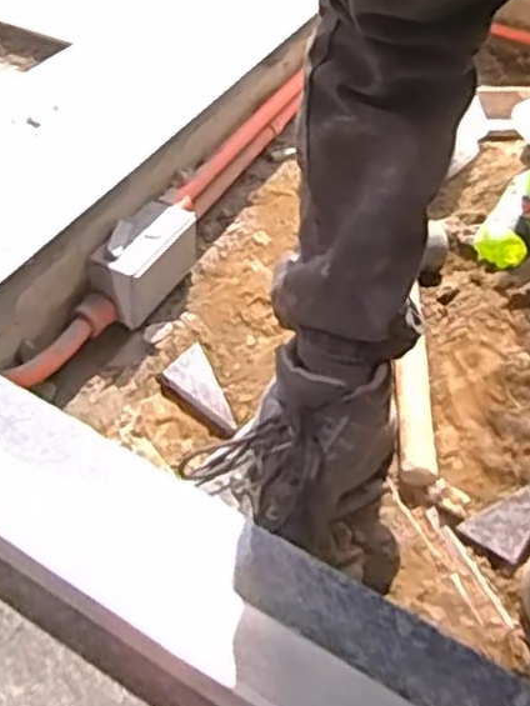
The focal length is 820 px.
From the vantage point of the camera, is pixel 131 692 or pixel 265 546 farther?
pixel 265 546

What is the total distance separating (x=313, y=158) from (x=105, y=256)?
1.082 feet

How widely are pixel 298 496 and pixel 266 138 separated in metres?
0.566

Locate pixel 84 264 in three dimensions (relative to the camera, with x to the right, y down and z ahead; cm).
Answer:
(-17.9, -9.0, 81.3)

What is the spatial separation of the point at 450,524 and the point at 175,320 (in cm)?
33.0

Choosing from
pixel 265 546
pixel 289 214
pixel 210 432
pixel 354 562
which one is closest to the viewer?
pixel 265 546

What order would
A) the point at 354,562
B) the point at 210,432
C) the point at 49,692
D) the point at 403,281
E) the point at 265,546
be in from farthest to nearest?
the point at 210,432 → the point at 354,562 → the point at 403,281 → the point at 265,546 → the point at 49,692

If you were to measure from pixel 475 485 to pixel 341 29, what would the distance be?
0.435m

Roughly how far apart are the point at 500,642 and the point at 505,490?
0.407ft

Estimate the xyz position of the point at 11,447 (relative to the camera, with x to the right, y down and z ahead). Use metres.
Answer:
(-0.154, 0.054, 0.523)

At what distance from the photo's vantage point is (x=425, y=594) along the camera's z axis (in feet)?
2.320

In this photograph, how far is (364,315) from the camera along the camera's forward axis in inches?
24.13

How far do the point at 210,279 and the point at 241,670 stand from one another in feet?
1.798

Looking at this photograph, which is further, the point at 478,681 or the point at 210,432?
the point at 210,432

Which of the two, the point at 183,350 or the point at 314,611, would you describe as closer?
the point at 314,611

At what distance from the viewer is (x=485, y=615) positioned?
697 mm

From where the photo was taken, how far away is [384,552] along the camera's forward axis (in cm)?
72.4

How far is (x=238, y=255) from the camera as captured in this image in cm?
95.3

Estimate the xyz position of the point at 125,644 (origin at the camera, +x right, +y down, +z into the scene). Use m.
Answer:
(-0.069, 0.138, 0.444)

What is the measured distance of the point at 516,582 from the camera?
71.0 centimetres

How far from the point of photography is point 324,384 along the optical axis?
63.4 cm

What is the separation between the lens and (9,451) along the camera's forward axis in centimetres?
52.1

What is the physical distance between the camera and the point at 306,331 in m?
0.663
